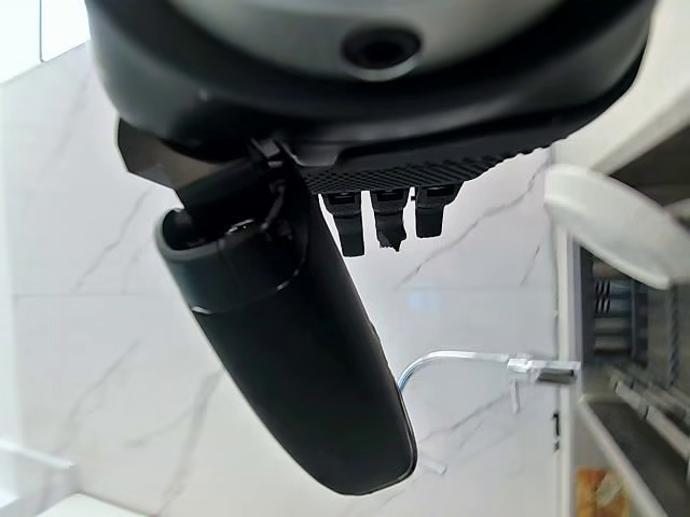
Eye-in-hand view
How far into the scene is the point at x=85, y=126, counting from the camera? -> The point at x=85, y=126 sits 872 mm from the camera.
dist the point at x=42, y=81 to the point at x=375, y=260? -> The distance of the point at x=42, y=81 from the point at x=375, y=260 is about 1033 mm.
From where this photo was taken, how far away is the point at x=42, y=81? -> Measured from the camera, the point at x=42, y=81 is 887 mm away.
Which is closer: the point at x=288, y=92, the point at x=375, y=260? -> Of the two, the point at x=288, y=92 and the point at x=375, y=260, the one nearest the camera is the point at x=288, y=92.
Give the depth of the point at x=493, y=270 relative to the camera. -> Seen from the camera, the point at x=493, y=270 lies at a depth of 668 mm.
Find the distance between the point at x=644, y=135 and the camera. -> The distance between the lens and the point at x=644, y=135 is 289 mm.
